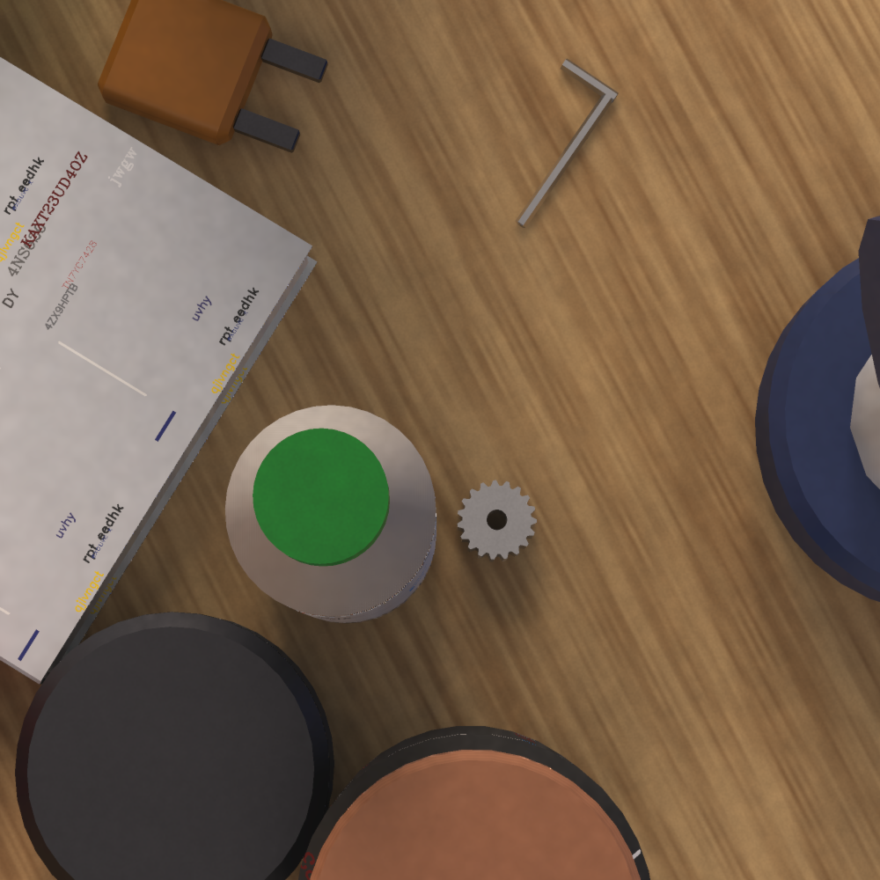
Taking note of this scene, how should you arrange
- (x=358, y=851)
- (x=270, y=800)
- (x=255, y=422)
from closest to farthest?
(x=358, y=851), (x=270, y=800), (x=255, y=422)

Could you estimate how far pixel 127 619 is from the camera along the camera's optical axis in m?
0.630

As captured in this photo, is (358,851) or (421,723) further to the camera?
(421,723)

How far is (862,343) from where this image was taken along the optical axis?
0.633 m

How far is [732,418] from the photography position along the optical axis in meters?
0.666

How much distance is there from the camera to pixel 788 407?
632mm

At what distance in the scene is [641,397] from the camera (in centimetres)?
66.7

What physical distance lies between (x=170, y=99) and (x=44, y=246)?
57mm

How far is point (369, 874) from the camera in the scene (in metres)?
0.548

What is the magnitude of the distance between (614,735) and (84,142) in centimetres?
22.4

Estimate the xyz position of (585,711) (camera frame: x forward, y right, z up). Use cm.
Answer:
(65.8, 4.1, -7.7)

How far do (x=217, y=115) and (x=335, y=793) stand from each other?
0.195 meters

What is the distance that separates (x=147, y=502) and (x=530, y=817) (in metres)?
0.153

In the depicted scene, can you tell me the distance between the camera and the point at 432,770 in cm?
55.0

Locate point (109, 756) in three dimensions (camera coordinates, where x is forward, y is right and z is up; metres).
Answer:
(0.622, -0.089, -0.085)

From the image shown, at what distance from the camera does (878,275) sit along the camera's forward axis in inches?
19.30

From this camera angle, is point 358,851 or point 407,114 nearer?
point 358,851
